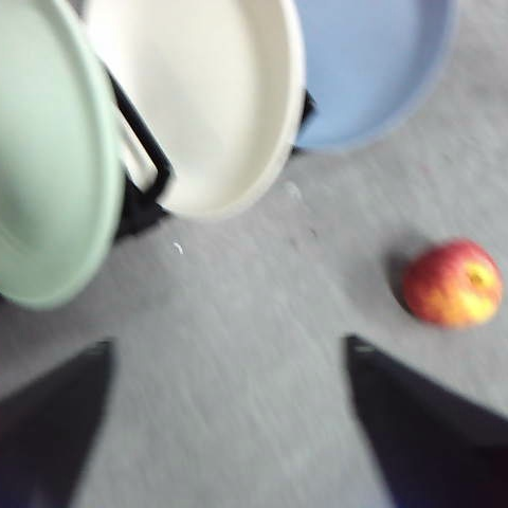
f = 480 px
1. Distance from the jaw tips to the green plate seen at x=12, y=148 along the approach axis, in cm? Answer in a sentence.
Projected onto the approach axis, the distance from the fingertips to the green plate seen at x=12, y=148 comes to 18.9 centimeters.
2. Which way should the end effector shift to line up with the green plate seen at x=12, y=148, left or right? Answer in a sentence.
To center on the green plate seen at x=12, y=148, the arm must translate left.
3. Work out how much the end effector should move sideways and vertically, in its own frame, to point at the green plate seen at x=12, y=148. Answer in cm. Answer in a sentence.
Aligning the claw with the green plate seen at x=12, y=148 in the tool frame takes 13.2 centimeters to the left and 2.9 centimeters up.
